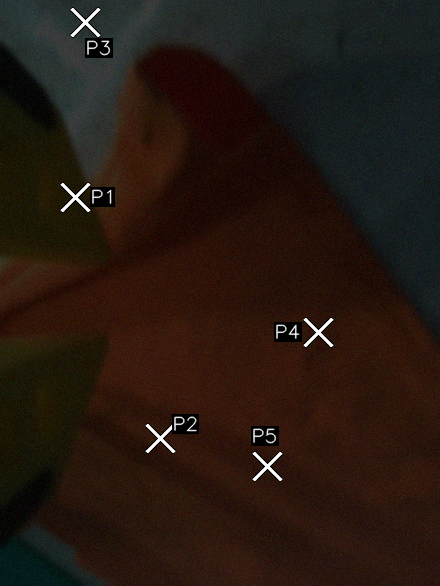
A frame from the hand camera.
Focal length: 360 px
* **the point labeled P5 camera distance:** 22.7 cm.
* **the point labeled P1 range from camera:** 7.1 cm.
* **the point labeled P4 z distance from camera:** 15.7 cm.
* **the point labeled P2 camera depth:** 25.3 cm.
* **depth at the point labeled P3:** 12.3 cm.
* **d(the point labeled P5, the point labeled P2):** 7.7 cm.
